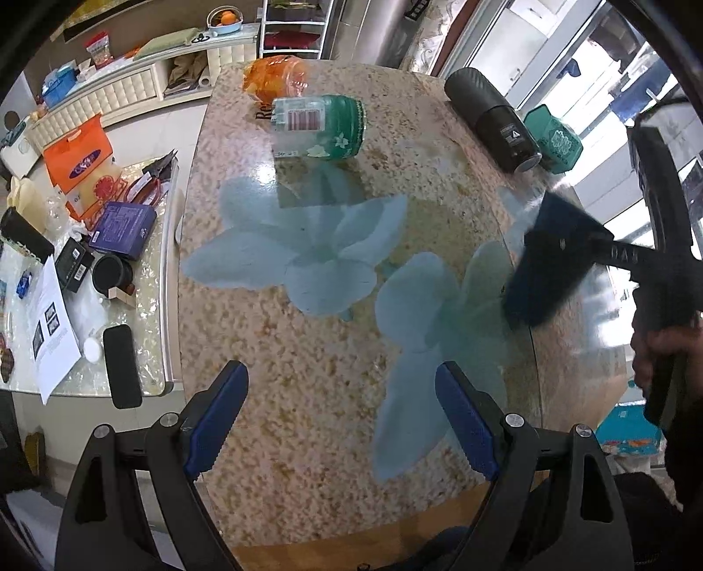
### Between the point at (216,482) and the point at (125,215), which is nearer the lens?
The point at (216,482).

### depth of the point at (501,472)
4.9 cm.

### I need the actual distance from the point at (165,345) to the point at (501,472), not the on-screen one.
52.0 cm.

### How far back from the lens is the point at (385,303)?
20.8 cm.

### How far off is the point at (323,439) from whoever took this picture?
16.9 cm.

